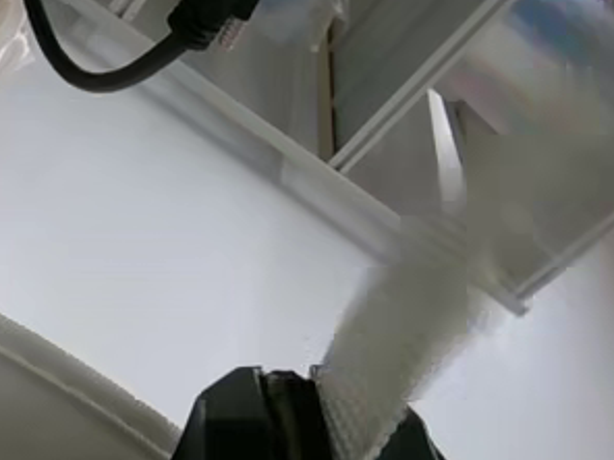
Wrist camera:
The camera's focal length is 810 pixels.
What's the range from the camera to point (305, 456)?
Approximately 7.1cm
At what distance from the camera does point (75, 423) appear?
Approximately 10.1cm
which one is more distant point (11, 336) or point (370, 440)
Point (11, 336)
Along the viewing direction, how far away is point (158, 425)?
Approximately 10.8cm
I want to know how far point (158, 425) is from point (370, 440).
Approximately 4.4cm
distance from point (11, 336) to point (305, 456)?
Approximately 5.3cm
